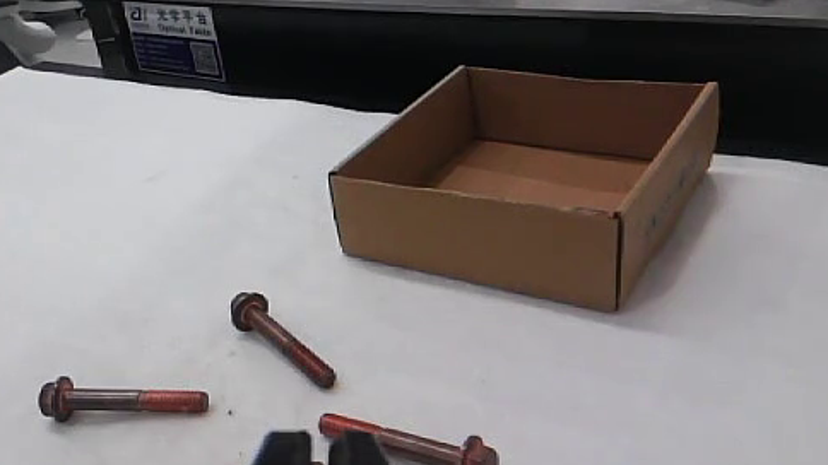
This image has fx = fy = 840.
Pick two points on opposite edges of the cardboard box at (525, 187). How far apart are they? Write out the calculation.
Real span: about 18.2 cm
Edges: (330, 174), (689, 199)
Span in the image = sqrt((689 - 330)^2 + (199 - 174)^2) = 360 px
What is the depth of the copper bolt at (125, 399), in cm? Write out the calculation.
Real span: about 7.5 cm
Edges: (38, 399), (207, 399)
Span in the image = 207 - 38 = 169 px
Depth = focal length * real span / span in the image = 840 * 7.5 / 169 = 37.3 cm
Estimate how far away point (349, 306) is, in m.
0.41
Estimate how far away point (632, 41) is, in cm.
53.7
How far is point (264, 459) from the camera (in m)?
0.11
